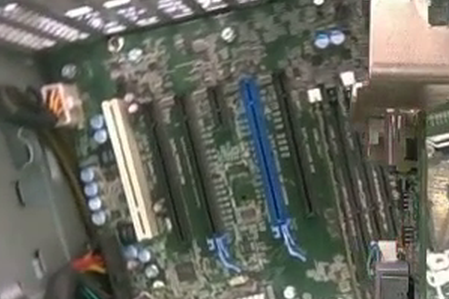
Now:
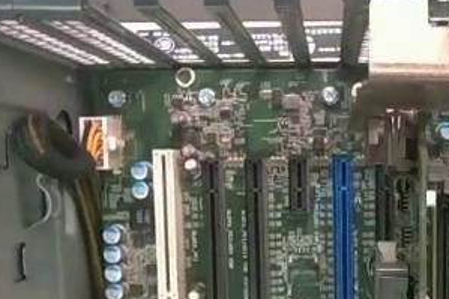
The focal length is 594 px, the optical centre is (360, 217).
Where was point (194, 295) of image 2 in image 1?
[157, 207]
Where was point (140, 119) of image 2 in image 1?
[90, 83]
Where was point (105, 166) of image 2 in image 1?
[68, 120]
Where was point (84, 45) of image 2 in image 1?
[29, 29]
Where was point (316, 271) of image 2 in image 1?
[247, 172]
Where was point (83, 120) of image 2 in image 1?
[44, 89]
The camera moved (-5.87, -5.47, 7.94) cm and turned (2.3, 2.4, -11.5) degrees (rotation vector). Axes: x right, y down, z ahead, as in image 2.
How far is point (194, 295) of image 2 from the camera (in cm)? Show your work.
In image 1: (157, 207)
Lens distortion: small
With the camera's turn undone = (157, 207) rotated by (-2.3, -2.4, 11.5) degrees = (133, 187)
Disparity in y = 187 − 295 = -108 px
Pixels from centre = 187 − 217 = -30 px
Depth = (focal length × move down − pixels from centre × move ahead) ÷ disparity = (594 × (-5.47) − (-30) × 7.94) ÷ (-108) = (-3249.18 − (-238.2)) ÷ (-108) = -3010.98 ÷ (-108) = 27.9 cm
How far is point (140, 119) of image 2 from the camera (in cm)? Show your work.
In image 1: (90, 83)
Lens distortion: small
With the camera's turn undone = (90, 83) rotated by (-2.3, -2.4, 11.5) degrees = (93, 51)
Disparity in y = 51 − 119 = -68 px
Pixels from centre = 51 − 217 = -166 px
Depth = (focal length × move down − pixels from centre × move ahead) ÷ disparity = (594 × (-5.47) − (-166) × 7.94) ÷ (-68) = (-3249.18 − (-1318.04)) ÷ (-68) = -1931.14 ÷ (-68) = 28.4 cm
